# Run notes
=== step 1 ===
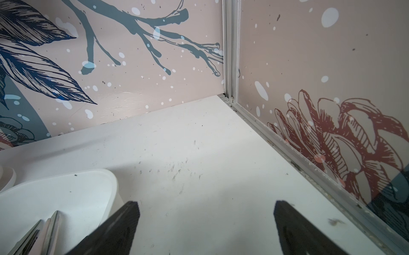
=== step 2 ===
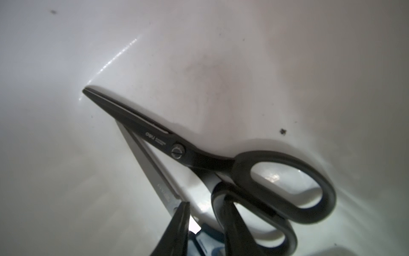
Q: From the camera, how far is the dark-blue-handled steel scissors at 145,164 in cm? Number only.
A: 11.0
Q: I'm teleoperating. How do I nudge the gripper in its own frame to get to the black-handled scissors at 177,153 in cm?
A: left by 1.9 / up by 2.9 / forward by 1.8
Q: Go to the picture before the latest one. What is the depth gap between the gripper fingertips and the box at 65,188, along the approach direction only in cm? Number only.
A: 9.0
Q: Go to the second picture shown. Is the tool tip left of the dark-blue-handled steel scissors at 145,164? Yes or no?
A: no
